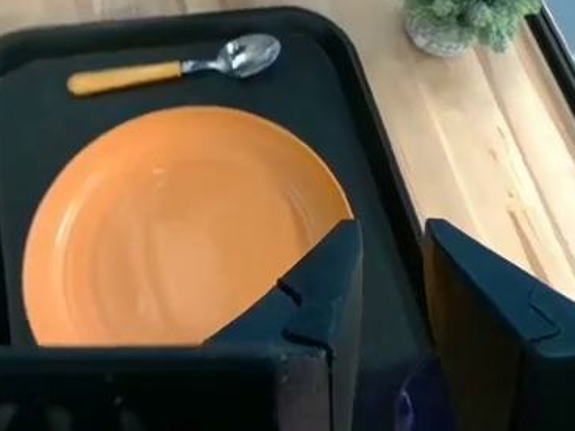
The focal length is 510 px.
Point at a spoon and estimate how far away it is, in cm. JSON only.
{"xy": [249, 52], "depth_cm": 50.6}
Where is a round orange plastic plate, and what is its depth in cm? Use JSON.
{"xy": [196, 199], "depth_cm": 43.7}
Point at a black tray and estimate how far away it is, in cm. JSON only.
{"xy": [22, 125], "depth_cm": 42.9}
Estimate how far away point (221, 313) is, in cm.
40.5
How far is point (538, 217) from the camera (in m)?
0.531
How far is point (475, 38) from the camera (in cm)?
50.9
